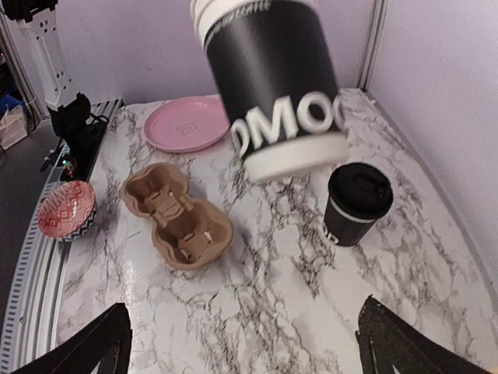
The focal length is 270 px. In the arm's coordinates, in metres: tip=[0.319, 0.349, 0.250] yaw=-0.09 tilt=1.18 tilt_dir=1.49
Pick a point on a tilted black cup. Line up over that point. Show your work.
Tilted black cup: pixel (272, 86)
Where the gripper would land: (252, 363)
Gap right in the picture ≈ 0.017 m
Gap up in the picture ≈ 0.093 m
Picture right, in the arm's axes = (cos(yaw), sin(yaw)) = (cos(-0.09), sin(-0.09)) = (0.996, -0.090)
Picture up, in the arm's axes = (-sin(yaw), cos(yaw)) = (0.090, 0.996)
Move = gap right * picture right + gap up * picture up = 0.017 * (0.996, -0.090) + 0.093 * (0.090, 0.996) = (0.025, 0.091) m
Goal = tip + move = (0.319, 0.349) + (0.025, 0.091) = (0.344, 0.440) m
Distance to move = sqrt(0.025^2 + 0.091^2) = 0.094 m
Lined up before moving (within 0.02 m)? 0.094 >= 0.02, so no
